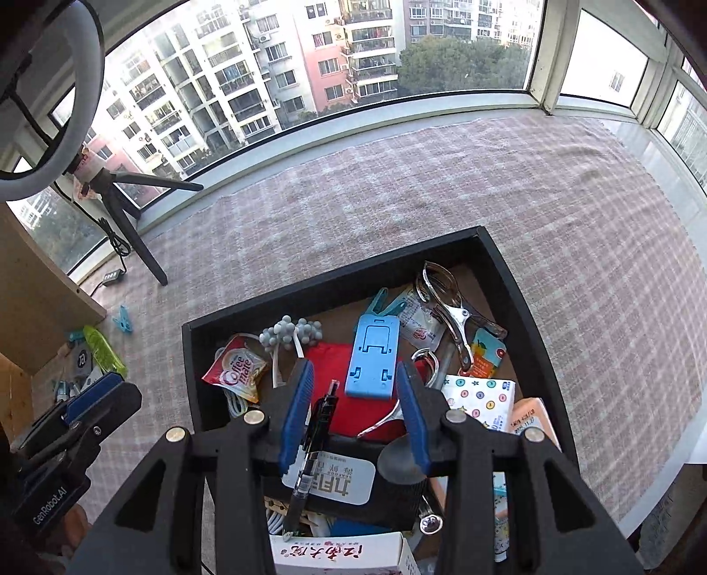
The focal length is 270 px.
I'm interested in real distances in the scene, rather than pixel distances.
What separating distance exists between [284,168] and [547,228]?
383 millimetres

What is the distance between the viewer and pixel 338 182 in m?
0.35

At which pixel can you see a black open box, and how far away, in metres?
(331, 277), 0.239 metres

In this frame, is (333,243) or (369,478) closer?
(369,478)

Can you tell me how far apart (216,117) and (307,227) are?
0.24 meters

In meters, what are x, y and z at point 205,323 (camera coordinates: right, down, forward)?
(-0.147, 0.029, 0.239)

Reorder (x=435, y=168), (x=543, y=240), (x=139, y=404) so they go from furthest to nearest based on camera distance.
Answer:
(x=435, y=168), (x=543, y=240), (x=139, y=404)

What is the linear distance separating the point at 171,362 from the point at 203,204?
250mm

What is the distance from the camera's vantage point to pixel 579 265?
25.7cm

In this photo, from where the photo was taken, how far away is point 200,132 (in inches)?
12.51

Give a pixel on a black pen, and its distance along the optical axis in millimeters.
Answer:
[316,424], 171 millimeters

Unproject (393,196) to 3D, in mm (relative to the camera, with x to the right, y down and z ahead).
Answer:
(50, -124, 325)

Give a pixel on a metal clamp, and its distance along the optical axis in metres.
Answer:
[446,304], 0.234 metres

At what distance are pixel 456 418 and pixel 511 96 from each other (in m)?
0.62

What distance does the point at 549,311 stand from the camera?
9.61 inches

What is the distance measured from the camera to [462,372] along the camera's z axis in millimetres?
219

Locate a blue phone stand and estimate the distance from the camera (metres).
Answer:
(373, 357), 0.215 metres

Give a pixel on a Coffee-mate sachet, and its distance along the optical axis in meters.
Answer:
(236, 371), 0.239 meters

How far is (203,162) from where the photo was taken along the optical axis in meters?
0.36

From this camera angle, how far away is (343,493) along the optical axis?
16.1cm

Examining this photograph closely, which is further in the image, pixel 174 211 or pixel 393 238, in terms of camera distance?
pixel 174 211

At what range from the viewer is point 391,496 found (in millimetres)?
158
